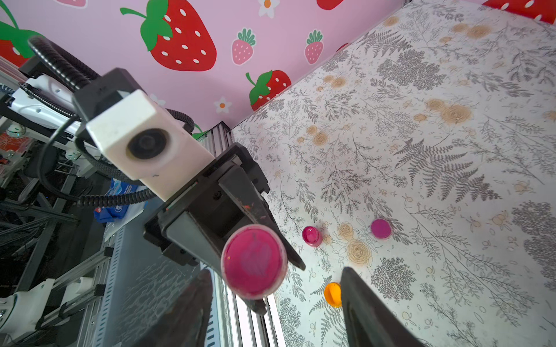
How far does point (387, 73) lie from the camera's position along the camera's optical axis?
49.3 cm

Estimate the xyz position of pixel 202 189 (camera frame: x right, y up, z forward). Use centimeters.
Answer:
(-5.4, -1.4, 14.7)

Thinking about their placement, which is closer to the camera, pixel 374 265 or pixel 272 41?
pixel 374 265

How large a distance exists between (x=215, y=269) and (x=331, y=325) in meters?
0.292

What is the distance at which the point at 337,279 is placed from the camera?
0.340 meters

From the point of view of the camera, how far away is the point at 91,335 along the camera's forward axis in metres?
0.539

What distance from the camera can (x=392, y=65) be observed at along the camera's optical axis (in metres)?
0.499

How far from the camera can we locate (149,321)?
1.558 feet

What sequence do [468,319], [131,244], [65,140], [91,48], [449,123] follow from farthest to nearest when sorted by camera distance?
[131,244] → [91,48] → [449,123] → [65,140] → [468,319]

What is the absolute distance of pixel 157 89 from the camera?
59.4 centimetres

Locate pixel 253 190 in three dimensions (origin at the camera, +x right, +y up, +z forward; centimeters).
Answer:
(-1.6, -1.4, 14.7)

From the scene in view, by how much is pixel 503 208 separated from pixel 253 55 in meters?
0.641

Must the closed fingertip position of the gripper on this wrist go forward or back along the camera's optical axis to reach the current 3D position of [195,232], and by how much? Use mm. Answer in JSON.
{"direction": "forward", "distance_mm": 37}

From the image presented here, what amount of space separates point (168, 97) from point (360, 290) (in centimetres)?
70.9

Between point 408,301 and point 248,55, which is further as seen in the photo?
point 248,55

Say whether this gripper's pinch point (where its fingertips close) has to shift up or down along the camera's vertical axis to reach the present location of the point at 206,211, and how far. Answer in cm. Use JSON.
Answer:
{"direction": "up", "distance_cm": 2.1}

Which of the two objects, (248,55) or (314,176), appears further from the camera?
(248,55)

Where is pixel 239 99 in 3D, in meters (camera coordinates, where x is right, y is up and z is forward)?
(-0.127, 0.236, 0.694)

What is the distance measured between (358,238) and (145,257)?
0.602 m

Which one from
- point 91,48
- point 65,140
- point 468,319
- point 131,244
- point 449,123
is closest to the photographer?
point 468,319

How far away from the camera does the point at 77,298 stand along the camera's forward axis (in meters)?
0.610

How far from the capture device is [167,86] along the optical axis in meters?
0.596

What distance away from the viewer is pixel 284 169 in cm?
50.3

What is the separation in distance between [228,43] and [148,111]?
22.74 inches

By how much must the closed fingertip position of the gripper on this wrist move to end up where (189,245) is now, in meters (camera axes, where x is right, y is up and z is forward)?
(-0.057, 0.004, 0.034)

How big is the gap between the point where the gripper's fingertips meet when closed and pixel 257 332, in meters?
0.353

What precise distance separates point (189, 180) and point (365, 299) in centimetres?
13.4
